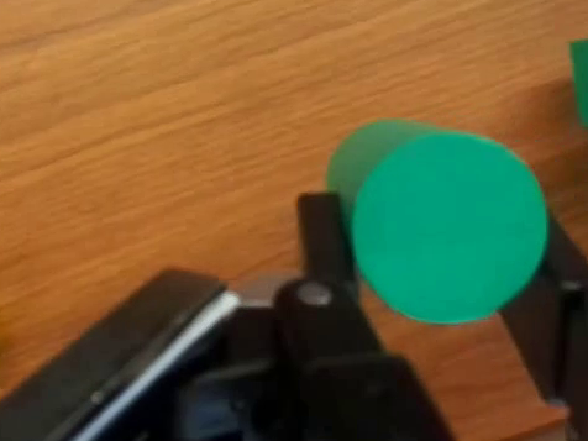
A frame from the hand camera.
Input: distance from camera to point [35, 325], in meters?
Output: 0.338 meters.
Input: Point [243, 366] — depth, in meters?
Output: 0.119 meters.
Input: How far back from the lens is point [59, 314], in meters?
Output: 0.337 meters.
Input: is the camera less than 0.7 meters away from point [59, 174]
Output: Yep.
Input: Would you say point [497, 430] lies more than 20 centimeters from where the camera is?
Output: Yep.
